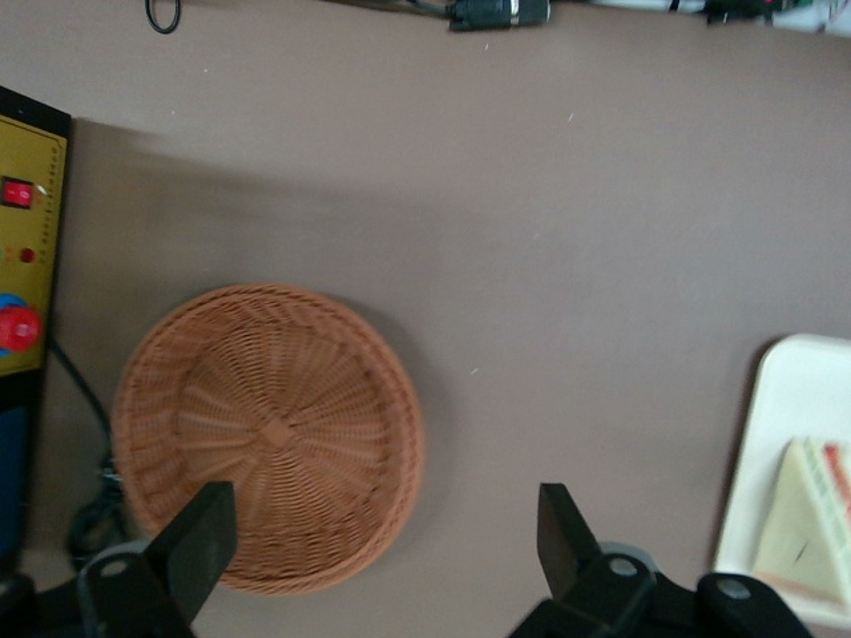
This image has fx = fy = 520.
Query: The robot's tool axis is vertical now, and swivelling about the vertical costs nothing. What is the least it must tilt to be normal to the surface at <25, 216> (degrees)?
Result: 89
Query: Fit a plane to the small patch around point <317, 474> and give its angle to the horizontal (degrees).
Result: 1
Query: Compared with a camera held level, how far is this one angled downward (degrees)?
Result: 84
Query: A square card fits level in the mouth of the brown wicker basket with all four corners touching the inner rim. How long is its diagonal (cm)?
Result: 27.4
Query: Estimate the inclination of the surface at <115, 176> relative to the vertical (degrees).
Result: 90
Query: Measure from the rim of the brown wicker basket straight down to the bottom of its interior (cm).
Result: 4.4
